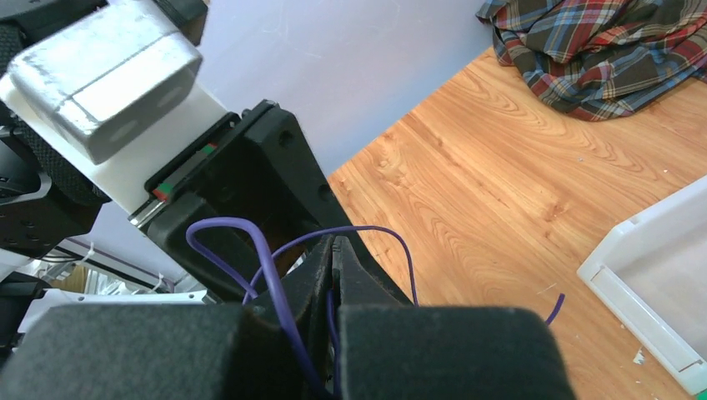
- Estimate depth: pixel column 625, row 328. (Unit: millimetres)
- 337 mm
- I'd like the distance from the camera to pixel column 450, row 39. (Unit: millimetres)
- 658 mm
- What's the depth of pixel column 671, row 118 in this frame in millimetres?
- 419 mm
